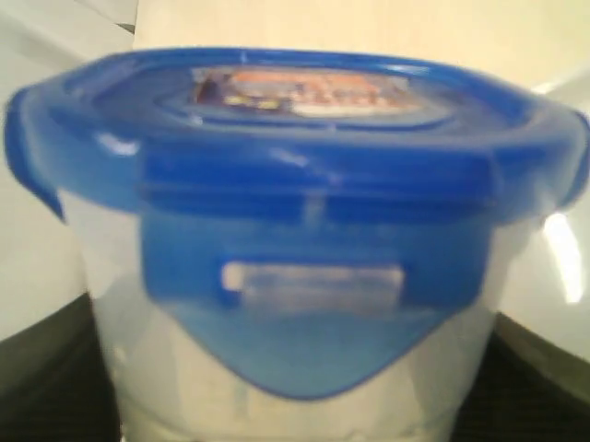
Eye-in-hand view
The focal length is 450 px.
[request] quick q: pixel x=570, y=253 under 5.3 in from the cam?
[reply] No
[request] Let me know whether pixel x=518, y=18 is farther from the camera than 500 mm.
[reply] No
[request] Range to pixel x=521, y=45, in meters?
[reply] 0.231 m
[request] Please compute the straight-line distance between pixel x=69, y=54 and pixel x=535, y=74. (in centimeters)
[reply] 57.9 cm
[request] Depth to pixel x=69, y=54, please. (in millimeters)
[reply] 606 mm
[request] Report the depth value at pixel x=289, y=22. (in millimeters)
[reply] 395 mm
